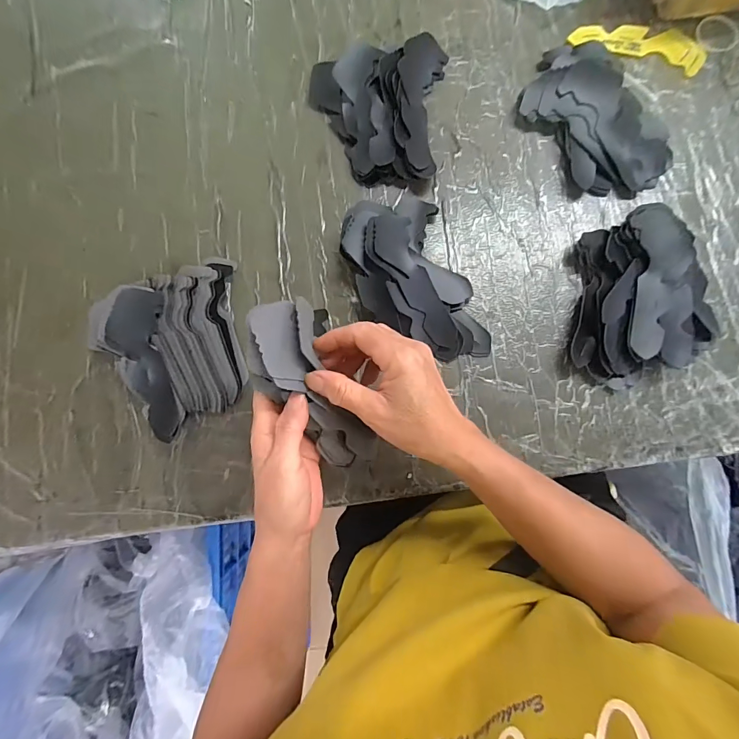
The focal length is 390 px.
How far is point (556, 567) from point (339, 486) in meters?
0.199

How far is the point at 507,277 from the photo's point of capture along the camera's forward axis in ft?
1.330

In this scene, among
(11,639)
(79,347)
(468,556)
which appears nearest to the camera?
(468,556)

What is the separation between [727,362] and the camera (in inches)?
14.70

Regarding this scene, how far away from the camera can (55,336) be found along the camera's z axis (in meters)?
0.423

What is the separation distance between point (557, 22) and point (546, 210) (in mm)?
228

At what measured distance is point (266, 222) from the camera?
1.401 feet

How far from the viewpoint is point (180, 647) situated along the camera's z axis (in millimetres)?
505

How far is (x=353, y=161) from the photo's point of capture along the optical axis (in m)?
0.421

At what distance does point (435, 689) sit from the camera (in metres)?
0.227

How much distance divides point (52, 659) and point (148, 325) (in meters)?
0.573

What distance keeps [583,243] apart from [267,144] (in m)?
0.362

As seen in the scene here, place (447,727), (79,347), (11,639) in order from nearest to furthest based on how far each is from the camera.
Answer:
(447,727) → (79,347) → (11,639)

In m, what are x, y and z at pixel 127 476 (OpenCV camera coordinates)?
(-0.243, 0.107, 0.401)

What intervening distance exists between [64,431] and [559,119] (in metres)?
0.617

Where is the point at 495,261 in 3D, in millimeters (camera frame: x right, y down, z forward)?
(136, -116, 408)

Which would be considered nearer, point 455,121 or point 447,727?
point 447,727

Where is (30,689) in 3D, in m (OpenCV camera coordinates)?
(-0.471, 0.444, 0.567)

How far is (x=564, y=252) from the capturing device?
1.322 ft

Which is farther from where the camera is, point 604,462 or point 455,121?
point 455,121

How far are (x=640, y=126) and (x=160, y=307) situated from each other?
0.532 meters

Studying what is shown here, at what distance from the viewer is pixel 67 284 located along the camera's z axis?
42.8cm

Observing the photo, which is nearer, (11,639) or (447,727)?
(447,727)
